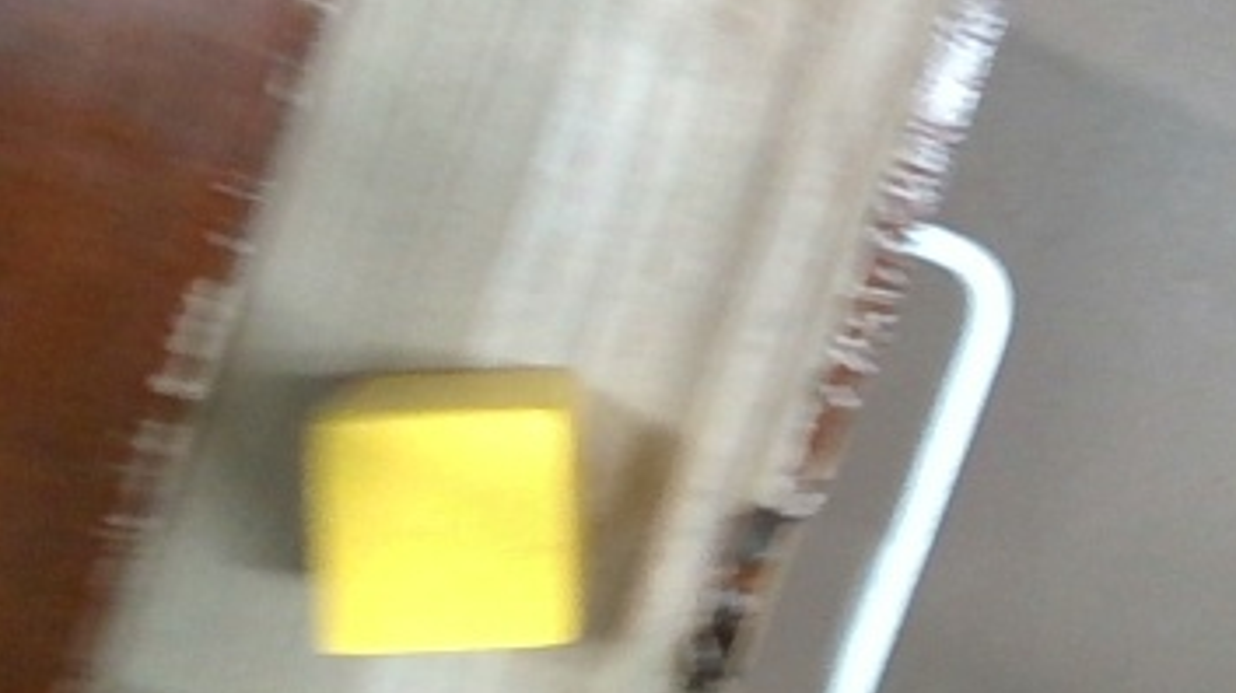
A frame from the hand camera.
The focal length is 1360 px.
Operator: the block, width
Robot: 53 millimeters
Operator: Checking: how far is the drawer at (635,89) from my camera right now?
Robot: 295 millimeters
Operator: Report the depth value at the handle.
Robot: 459 millimeters
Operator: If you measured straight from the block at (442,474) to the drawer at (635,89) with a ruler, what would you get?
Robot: 91 millimeters
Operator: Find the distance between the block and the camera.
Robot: 268 millimeters
